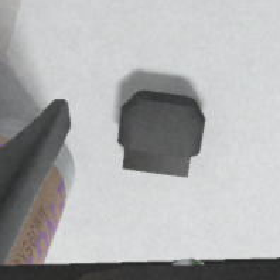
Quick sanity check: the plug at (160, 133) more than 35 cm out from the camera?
No
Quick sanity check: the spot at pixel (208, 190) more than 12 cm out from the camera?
Yes
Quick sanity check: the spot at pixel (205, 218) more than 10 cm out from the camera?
Yes
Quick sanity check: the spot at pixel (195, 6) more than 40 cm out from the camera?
No
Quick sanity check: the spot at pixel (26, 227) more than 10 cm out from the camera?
Yes
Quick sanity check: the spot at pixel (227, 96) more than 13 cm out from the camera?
Yes
